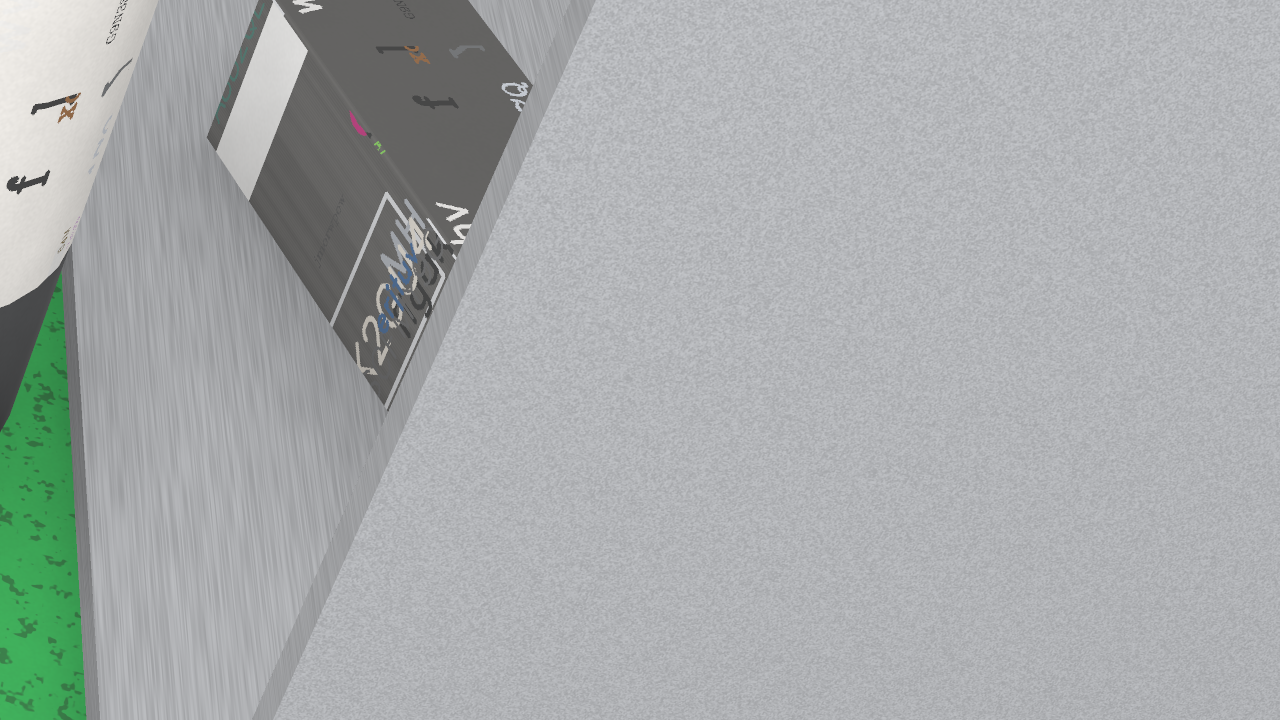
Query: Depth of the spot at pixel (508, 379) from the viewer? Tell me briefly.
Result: Close to 40.7 cm.
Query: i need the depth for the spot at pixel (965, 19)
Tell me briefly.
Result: It's 38.3 cm away.
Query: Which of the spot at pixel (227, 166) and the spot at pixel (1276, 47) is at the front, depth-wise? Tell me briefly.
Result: Closer: the spot at pixel (1276, 47)
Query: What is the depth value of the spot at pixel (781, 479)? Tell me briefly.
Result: It's roughly 42.6 cm from the lens.
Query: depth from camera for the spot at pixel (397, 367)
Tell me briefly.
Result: It's 61.5 cm away.
